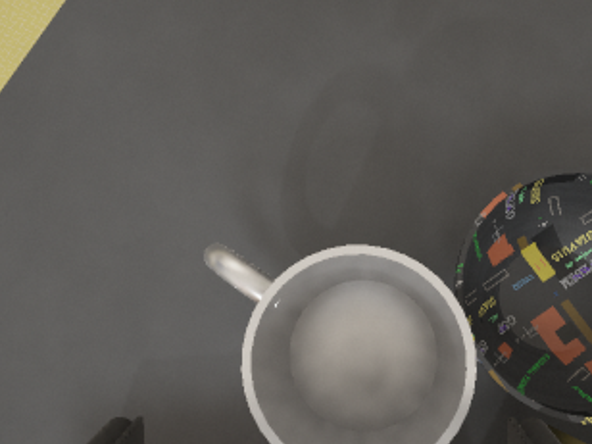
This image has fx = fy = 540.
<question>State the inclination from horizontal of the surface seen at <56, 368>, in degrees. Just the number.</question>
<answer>0</answer>
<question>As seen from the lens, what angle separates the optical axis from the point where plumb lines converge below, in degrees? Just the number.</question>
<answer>15</answer>
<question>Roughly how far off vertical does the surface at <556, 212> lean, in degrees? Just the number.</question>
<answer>39</answer>
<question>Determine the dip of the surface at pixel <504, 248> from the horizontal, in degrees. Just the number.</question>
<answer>43</answer>
